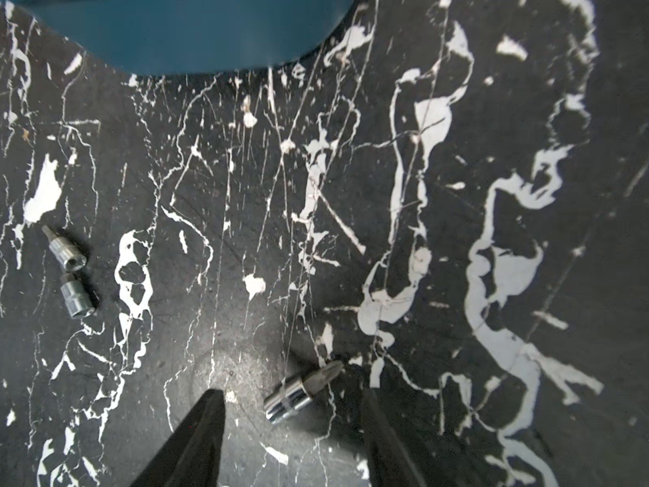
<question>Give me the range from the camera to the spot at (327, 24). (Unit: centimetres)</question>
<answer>10.8</answer>
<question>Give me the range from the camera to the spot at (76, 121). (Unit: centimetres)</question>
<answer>14.7</answer>
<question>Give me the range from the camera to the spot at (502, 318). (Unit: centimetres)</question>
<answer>11.0</answer>
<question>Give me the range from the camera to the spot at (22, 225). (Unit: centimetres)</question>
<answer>15.0</answer>
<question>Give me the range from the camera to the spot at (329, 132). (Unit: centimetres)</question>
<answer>12.3</answer>
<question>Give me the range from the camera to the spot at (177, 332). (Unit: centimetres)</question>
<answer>13.0</answer>
